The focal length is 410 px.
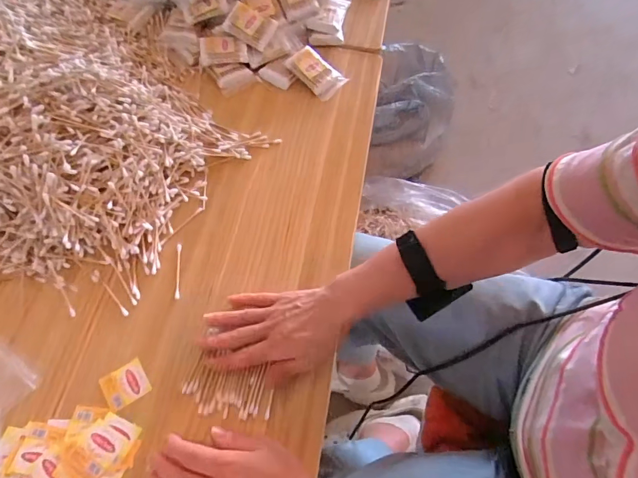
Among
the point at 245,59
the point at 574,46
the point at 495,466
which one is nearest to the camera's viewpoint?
the point at 495,466

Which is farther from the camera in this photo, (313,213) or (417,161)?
(417,161)

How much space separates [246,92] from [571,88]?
5.483 feet

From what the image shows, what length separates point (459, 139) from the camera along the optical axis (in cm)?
182.2

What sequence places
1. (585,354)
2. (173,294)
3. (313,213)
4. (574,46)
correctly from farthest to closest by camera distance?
(574,46), (313,213), (173,294), (585,354)

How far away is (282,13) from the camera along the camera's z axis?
2.453ft

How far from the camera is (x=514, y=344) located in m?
0.490

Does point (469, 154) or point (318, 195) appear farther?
point (469, 154)

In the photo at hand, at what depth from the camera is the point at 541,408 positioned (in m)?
0.381

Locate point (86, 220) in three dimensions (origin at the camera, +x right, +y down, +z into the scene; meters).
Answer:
(-0.283, -0.023, 0.495)

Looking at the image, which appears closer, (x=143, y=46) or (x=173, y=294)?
(x=173, y=294)

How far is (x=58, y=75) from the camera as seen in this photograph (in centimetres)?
52.5

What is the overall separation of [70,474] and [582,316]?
562mm

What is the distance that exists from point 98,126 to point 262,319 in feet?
1.096

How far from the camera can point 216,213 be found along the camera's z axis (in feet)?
1.885

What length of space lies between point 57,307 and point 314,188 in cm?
38.0

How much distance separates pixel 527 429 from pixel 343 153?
0.453 metres

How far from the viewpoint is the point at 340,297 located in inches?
16.78

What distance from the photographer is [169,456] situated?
0.397 metres

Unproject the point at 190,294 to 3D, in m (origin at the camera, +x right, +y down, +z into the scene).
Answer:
(-0.160, 0.069, 0.505)

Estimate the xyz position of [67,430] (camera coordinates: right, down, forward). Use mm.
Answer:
(-262, 201, 424)

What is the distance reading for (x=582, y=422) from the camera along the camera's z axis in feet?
1.095

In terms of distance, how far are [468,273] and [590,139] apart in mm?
1949
